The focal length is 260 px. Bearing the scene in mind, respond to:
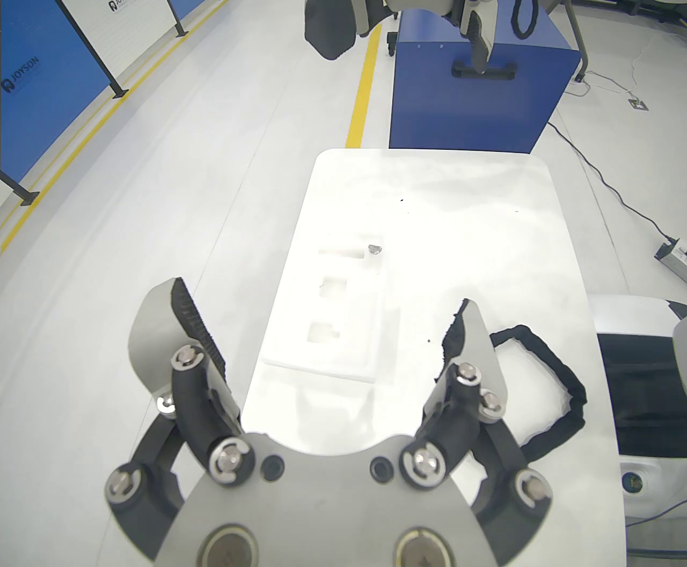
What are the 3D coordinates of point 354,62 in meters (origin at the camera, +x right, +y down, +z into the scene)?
(0.227, -1.998, 2.183)

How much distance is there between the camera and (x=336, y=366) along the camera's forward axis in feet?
1.353

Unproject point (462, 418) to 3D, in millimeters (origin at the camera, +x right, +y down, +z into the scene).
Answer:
(36, 35, 68)

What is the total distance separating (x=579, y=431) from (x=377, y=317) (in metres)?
0.352

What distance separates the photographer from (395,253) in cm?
54.8

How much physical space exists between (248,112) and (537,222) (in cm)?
221.2

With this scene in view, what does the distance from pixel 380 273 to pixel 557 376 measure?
1.106 feet

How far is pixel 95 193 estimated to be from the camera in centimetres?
179.4

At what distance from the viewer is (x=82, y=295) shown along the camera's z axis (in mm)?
1375

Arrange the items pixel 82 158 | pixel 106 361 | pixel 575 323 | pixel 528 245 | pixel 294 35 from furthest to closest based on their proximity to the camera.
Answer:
pixel 294 35
pixel 82 158
pixel 106 361
pixel 528 245
pixel 575 323

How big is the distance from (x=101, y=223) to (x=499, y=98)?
2186mm

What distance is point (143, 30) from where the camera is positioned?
8.696 feet

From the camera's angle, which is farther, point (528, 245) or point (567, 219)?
point (567, 219)

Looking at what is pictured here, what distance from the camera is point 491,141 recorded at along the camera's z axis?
0.703 meters

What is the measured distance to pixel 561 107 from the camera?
163.4 cm

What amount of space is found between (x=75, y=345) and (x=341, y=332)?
5.095 feet

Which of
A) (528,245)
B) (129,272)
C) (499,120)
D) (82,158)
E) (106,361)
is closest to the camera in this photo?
(528,245)

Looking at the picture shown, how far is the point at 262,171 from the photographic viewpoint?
65.08 inches

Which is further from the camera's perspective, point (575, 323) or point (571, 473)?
point (575, 323)

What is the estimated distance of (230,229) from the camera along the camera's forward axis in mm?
1457

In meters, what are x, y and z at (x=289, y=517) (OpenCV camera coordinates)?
(-0.008, 0.045, 0.048)

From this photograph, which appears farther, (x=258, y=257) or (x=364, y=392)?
(x=258, y=257)

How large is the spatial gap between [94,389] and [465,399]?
1.596 metres
